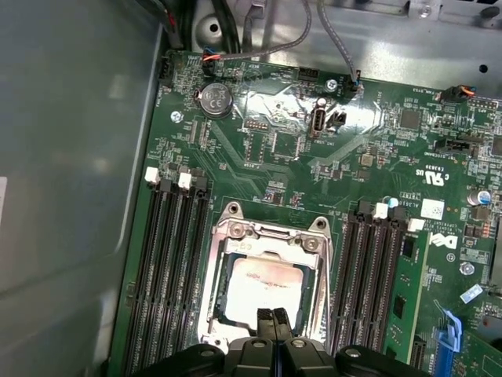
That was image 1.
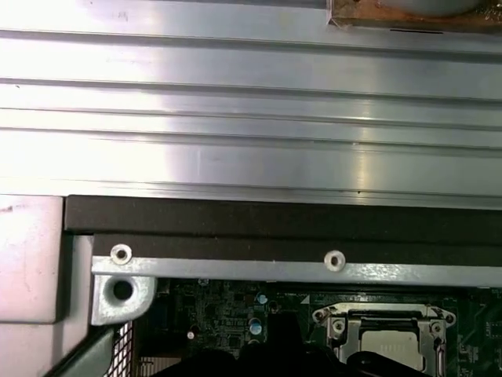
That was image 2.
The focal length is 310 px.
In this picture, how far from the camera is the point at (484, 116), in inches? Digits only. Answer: 9.9
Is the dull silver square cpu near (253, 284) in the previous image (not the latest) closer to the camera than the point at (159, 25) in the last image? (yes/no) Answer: Yes.
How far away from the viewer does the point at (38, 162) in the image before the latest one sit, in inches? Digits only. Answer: 4.5
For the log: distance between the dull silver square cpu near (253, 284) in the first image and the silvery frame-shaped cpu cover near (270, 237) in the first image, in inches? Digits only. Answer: 1.2
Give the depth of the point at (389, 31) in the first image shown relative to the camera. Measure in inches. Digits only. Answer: 8.2
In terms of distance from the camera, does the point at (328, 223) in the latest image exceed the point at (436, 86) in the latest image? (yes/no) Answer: No.
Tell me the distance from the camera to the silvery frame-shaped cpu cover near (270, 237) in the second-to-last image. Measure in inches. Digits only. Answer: 7.5
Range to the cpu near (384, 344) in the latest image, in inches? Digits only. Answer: 8.2
